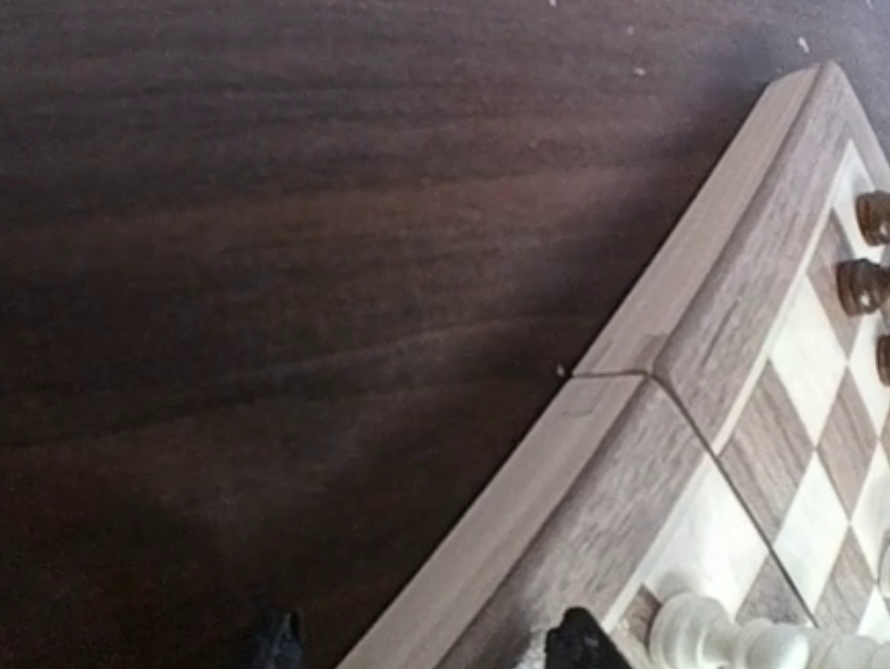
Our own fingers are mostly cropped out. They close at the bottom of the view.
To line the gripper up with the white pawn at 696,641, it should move 0.05 m to the right and 0.02 m down.
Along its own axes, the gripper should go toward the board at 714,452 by 0.06 m to the right and 0.00 m up.
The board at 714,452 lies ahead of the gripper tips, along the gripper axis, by 0.04 m.
